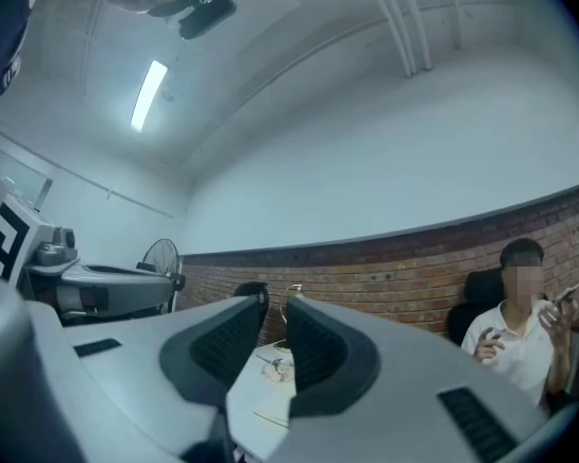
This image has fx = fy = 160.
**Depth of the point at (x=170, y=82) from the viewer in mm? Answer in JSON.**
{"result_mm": 1209}

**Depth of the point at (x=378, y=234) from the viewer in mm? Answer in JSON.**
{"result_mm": 857}

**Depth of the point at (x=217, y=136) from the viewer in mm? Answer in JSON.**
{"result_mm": 2076}

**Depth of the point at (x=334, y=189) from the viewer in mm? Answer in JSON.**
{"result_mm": 1092}

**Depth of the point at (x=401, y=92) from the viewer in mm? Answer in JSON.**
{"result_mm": 935}

